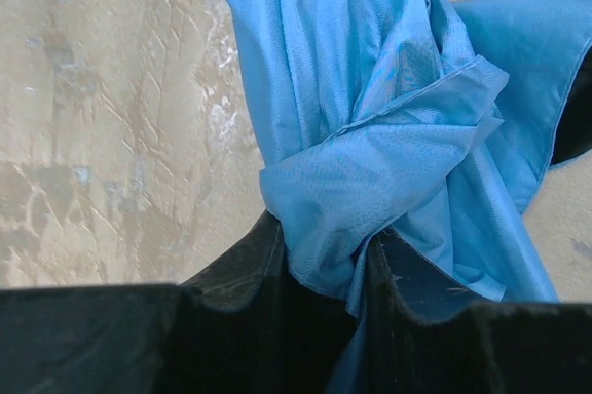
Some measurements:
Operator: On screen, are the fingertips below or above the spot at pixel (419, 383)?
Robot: above
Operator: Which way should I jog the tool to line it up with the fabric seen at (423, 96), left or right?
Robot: right
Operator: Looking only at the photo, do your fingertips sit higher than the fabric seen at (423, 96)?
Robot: no
